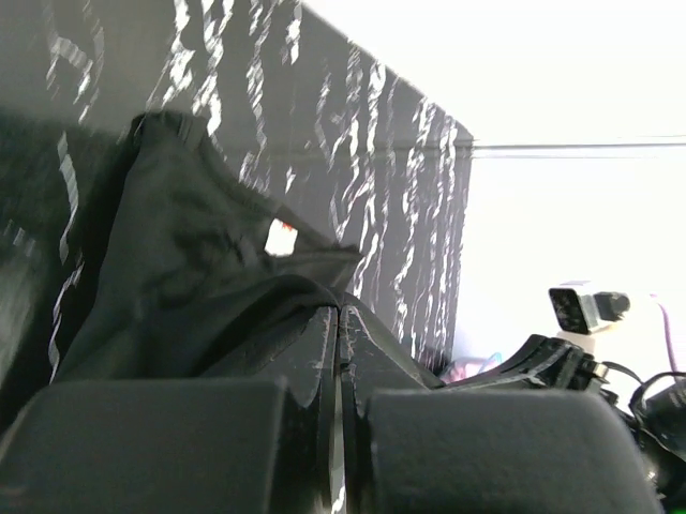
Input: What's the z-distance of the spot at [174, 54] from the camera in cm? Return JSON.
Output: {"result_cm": 22.1}
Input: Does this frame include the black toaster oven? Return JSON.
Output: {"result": false}
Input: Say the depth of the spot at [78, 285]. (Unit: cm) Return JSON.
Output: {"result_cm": 19.4}
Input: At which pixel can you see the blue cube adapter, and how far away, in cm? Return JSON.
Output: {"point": null, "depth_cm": null}
